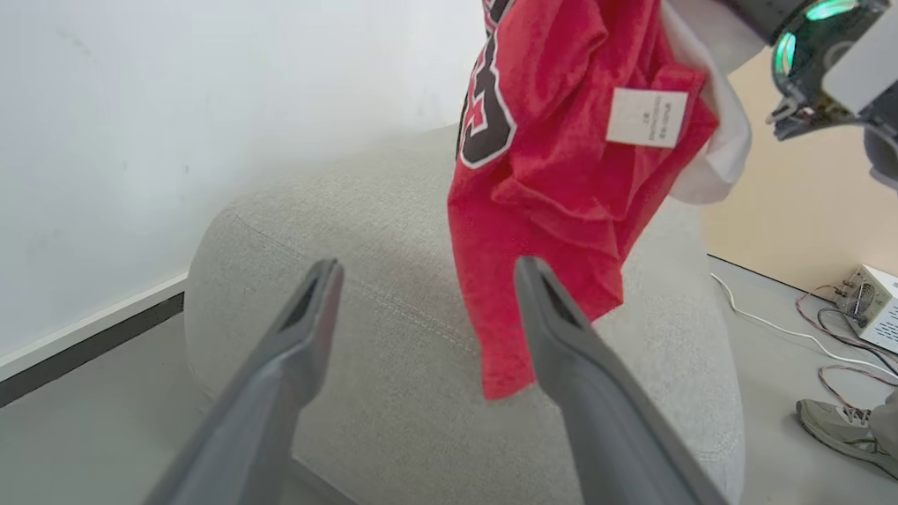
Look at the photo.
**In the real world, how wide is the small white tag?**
3.3 cm.

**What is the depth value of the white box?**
115.9 cm.

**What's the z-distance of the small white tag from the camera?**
19.5 cm.

